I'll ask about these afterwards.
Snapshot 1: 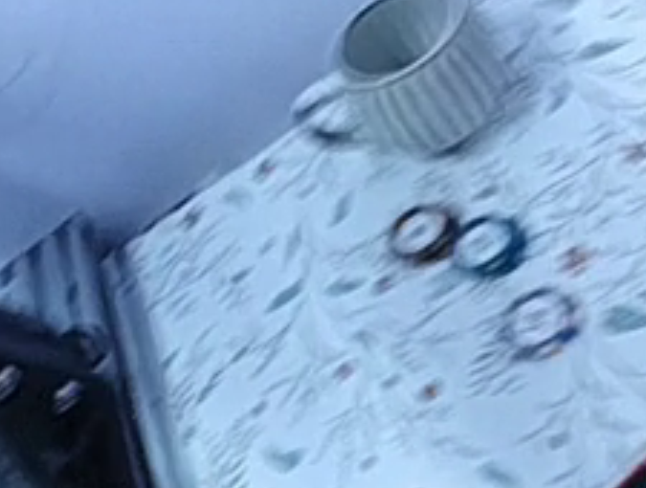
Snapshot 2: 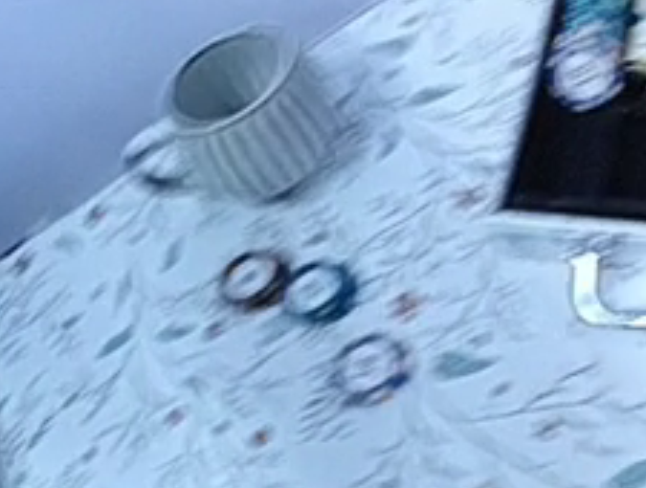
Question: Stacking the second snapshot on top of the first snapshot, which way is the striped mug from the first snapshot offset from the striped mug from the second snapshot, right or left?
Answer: right

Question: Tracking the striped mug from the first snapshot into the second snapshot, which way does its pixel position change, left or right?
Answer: left

